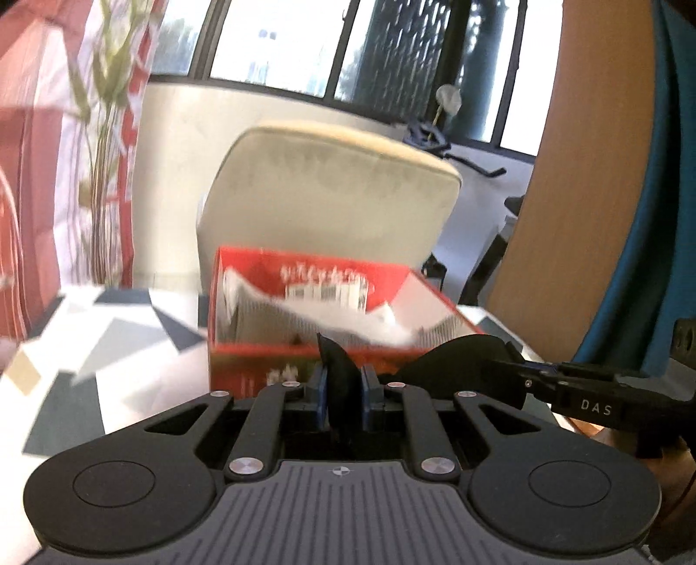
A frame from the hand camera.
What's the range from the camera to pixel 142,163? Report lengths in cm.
126.8
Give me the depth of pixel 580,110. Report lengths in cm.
52.6
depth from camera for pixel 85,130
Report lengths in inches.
15.3
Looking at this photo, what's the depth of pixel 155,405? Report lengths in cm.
30.4
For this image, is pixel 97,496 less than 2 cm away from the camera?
no
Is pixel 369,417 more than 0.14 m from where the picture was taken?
no
